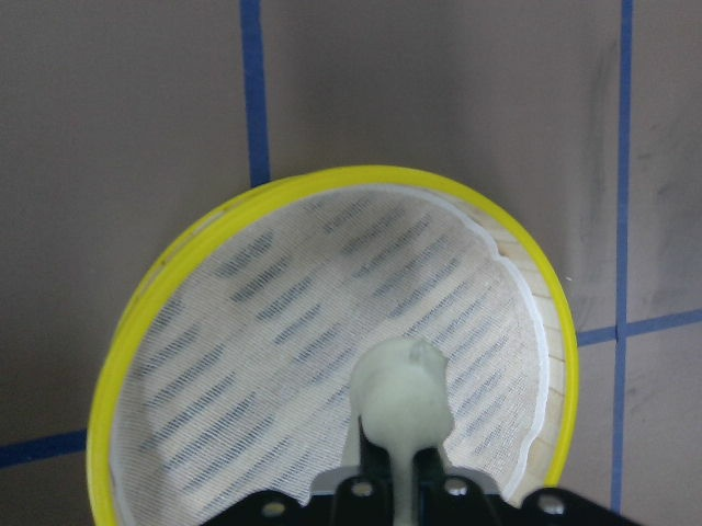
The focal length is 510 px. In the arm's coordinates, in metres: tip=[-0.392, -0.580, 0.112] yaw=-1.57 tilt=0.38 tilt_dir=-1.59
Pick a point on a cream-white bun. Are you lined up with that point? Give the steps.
Cream-white bun: at (399, 397)
Spot straight below the gripper: (306, 360)
Error right in the picture ≈ -0.002 m
Error up in the picture ≈ 0.020 m, after correcting for the viewing angle (in raw pixels, the point is below the landing spot)
Picture right, in the arm's axes = (cos(yaw), sin(yaw)) = (cos(-1.57), sin(-1.57)) = (0.001, -1.000)
Picture up, in the arm's axes = (-sin(yaw), cos(yaw)) = (1.000, 0.001)
Move = error right × picture right + error up × picture up = -0.002 × (0.001, -1.000) + 0.020 × (1.000, 0.001) = (0.020, 0.002) m
Goal = tip + move = (-0.392, -0.580) + (0.020, 0.002) = (-0.372, -0.578) m
Distance to move = √(0.020² + 0.002²) = 0.02010 m
Lined up (within 0.02 m)? 0.02010 ≥ 0.02, so no
